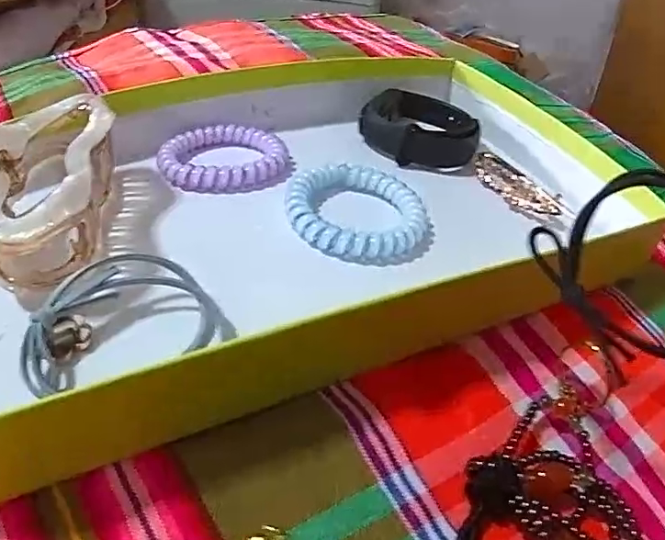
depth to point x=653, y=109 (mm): 1080
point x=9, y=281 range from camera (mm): 149
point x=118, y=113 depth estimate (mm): 221
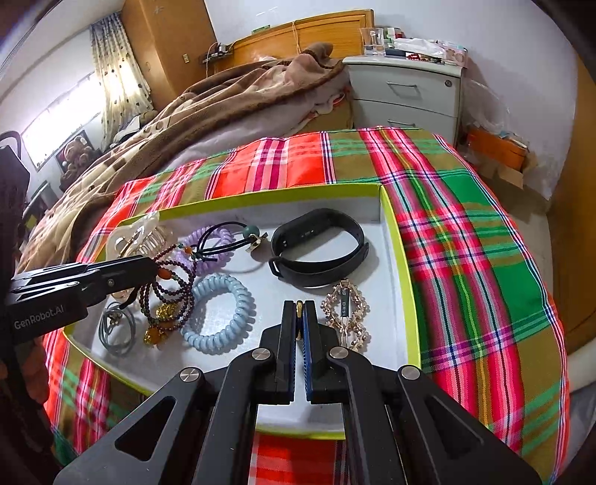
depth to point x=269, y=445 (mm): 89
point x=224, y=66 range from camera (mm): 1354
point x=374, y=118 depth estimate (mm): 687
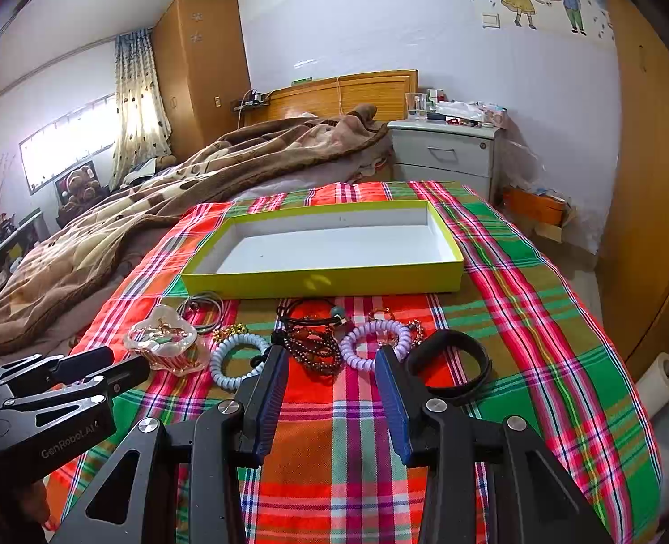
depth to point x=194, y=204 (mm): 624
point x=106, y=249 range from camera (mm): 577
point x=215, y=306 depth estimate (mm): 266
